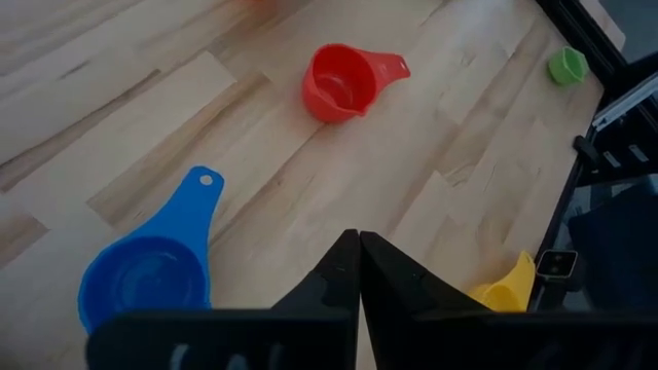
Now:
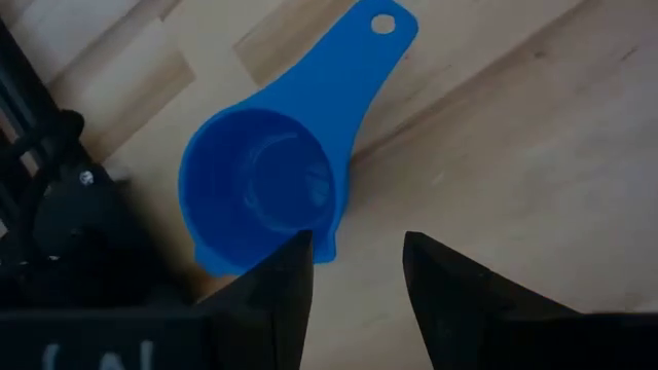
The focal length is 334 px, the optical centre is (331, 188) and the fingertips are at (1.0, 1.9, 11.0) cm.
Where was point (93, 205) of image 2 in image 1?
out of view
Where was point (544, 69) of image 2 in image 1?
[282, 190]
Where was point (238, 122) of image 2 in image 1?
[125, 249]
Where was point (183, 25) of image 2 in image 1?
[31, 193]
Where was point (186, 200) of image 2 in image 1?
[85, 307]
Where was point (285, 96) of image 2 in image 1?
[162, 225]
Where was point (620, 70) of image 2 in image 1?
[310, 186]
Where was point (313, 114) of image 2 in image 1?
[180, 232]
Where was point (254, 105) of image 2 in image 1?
[142, 234]
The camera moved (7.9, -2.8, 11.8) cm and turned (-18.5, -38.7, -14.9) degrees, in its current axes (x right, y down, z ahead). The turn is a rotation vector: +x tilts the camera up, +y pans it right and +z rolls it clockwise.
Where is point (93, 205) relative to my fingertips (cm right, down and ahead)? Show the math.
Same point in image 1: out of view, so can't triangulate
Depth ~ 20.3 cm
Right of the camera ~ -14.7 cm
Down from the camera ~ 1.0 cm
From the fingertips = (right, down, depth) - fingertips = (-14.7, 1.0, 20.3) - (1.0, 1.9, 11.0) = (-15.7, -0.9, 9.3) cm
Between the fingers? no
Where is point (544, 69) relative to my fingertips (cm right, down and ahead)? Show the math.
Same point in image 1: (282, 190)
Lens distortion: small, but the parallax is too slight for a reliable depth
Depth ~ 15.6 cm
Right of the camera ~ 10.1 cm
Down from the camera ~ -5.6 cm
From the fingertips = (right, down, depth) - fingertips = (10.1, -5.6, 15.6) - (1.0, 1.9, 11.0) = (9.1, -7.5, 4.6) cm
Between the fingers? no
